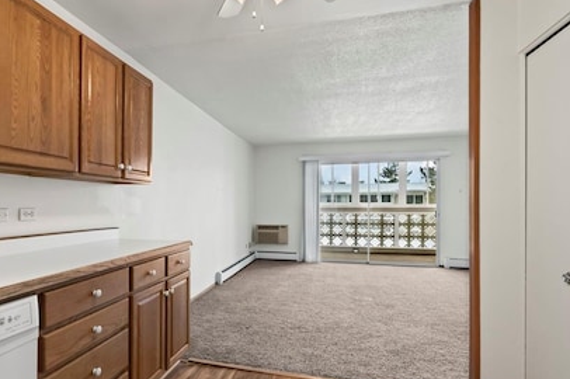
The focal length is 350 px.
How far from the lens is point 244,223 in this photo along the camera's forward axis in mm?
6503

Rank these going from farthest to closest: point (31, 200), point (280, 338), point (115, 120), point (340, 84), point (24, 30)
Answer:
1. point (340, 84)
2. point (280, 338)
3. point (115, 120)
4. point (31, 200)
5. point (24, 30)

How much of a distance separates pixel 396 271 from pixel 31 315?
19.2 ft

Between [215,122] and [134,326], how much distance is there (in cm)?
372

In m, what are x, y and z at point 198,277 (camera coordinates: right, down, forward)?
(-1.08, 1.07, 4.12)

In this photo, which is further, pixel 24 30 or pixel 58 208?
pixel 58 208

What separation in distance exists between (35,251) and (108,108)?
0.93 m

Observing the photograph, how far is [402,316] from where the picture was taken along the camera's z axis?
381 centimetres

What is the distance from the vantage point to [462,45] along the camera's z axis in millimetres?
3038

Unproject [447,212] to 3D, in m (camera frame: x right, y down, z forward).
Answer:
(2.72, 0.42, 6.76)

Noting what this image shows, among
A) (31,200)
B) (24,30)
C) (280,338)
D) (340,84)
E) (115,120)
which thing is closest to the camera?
(24,30)

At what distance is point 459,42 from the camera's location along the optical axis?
299cm

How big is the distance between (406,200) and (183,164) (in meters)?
5.05

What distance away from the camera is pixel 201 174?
14.5 feet

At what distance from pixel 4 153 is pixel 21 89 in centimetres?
31

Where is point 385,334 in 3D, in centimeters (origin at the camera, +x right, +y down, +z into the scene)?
(82, 127, 323)

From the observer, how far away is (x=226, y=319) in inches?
133

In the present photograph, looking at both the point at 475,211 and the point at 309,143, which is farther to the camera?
the point at 309,143

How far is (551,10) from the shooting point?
2.02 meters

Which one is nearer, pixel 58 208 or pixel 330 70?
pixel 58 208

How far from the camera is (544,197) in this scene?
2.08m

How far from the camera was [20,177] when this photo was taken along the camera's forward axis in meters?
1.68

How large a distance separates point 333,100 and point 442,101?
1290mm
